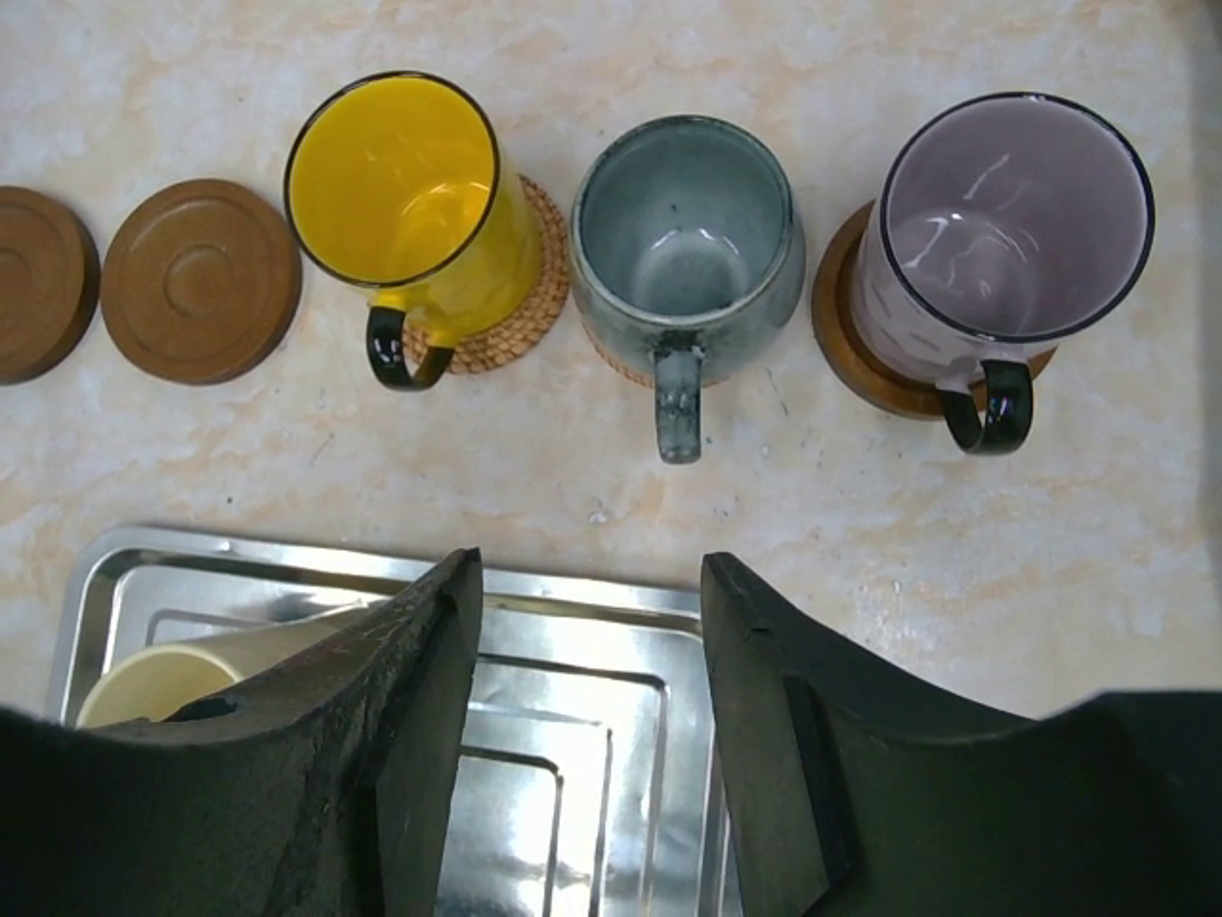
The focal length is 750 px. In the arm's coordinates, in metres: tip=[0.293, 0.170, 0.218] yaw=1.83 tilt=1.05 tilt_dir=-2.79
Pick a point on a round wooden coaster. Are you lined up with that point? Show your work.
Round wooden coaster: pixel (48, 256)
Spot straight below the gripper: (664, 581)
Error right in the image ≈ -0.330 m
Error up in the image ≈ 0.169 m
Image right, in the arm's axes = (cos(yaw), sin(yaw)) = (cos(1.83), sin(1.83)) = (-0.256, 0.967)
Image up, in the arm's axes = (-sin(yaw), cos(yaw)) = (-0.967, -0.256)
Move = error right × image right + error up × image up = -0.330 × (-0.256, 0.967) + 0.169 × (-0.967, -0.256) = (-0.079, -0.362) m
New position = tip + move = (0.293, 0.170) + (-0.079, -0.362) = (0.214, -0.192) m
Length of the move = √((-0.079)² + (-0.362)²) = 0.371 m
Lined up (within 0.02 m)? 0.371 ≥ 0.02, so no
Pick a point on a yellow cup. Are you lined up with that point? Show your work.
Yellow cup: pixel (405, 201)
Spot straight below the gripper: (664, 581)
Error right in the image ≈ -0.121 m
Error up in the image ≈ 0.178 m
Image right, in the arm's axes = (cos(yaw), sin(yaw)) = (cos(1.83), sin(1.83)) = (-0.256, 0.967)
Image up, in the arm's axes = (-sin(yaw), cos(yaw)) = (-0.967, -0.256)
Move = error right × image right + error up × image up = -0.121 × (-0.256, 0.967) + 0.178 × (-0.967, -0.256) = (-0.141, -0.163) m
New position = tip + move = (0.293, 0.170) + (-0.141, -0.163) = (0.152, 0.007) m
Length of the move = √((-0.141)² + (-0.163)²) = 0.216 m
Lined up (within 0.02 m)? 0.216 ≥ 0.02, so no
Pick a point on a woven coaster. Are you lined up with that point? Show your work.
Woven coaster: pixel (485, 352)
Spot straight below the gripper: (664, 581)
Error right in the image ≈ -0.085 m
Error up in the image ≈ 0.108 m
Image right, in the arm's axes = (cos(yaw), sin(yaw)) = (cos(1.83), sin(1.83)) = (-0.256, 0.967)
Image up, in the arm's axes = (-sin(yaw), cos(yaw)) = (-0.967, -0.256)
Move = error right × image right + error up × image up = -0.085 × (-0.256, 0.967) + 0.108 × (-0.967, -0.256) = (-0.083, -0.110) m
New position = tip + move = (0.293, 0.170) + (-0.083, -0.110) = (0.210, 0.060) m
Length of the move = √((-0.083)² + (-0.110)²) = 0.138 m
Lined up (within 0.02 m)? 0.138 ≥ 0.02, so no
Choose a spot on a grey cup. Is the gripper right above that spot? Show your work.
Grey cup: pixel (684, 228)
Spot straight below the gripper: (664, 581)
Error right in the image ≈ 0.012 m
Error up in the image ≈ 0.160 m
Image right, in the arm's axes = (cos(yaw), sin(yaw)) = (cos(1.83), sin(1.83)) = (-0.256, 0.967)
Image up, in the arm's axes = (-sin(yaw), cos(yaw)) = (-0.967, -0.256)
Move = error right × image right + error up × image up = 0.012 × (-0.256, 0.967) + 0.160 × (-0.967, -0.256) = (-0.158, -0.029) m
New position = tip + move = (0.293, 0.170) + (-0.158, -0.029) = (0.135, 0.141) m
Length of the move = √((-0.158)² + (-0.029)²) = 0.161 m
Lined up (within 0.02 m)? 0.161 ≥ 0.02, so no
